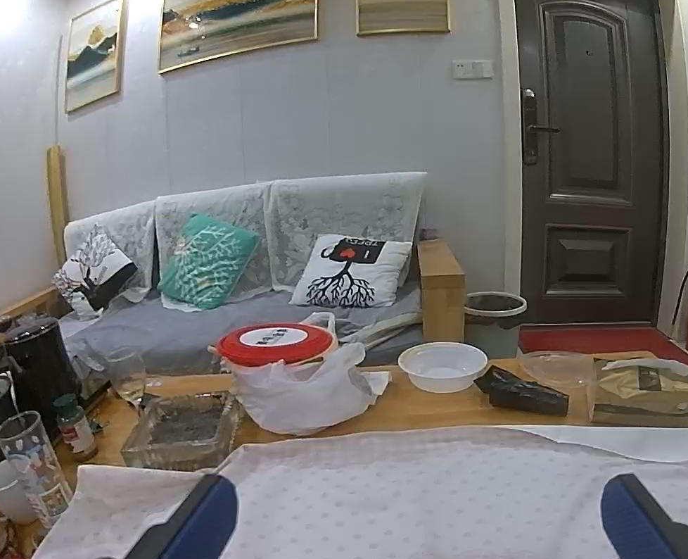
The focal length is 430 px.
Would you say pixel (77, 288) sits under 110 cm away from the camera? No
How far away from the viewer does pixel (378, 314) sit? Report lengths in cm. 141.1 cm
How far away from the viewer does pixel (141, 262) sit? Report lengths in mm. 1885 mm
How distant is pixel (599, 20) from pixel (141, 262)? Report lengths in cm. 256.7 cm
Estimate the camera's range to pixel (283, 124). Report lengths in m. 1.832 m
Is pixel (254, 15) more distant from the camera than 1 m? Yes
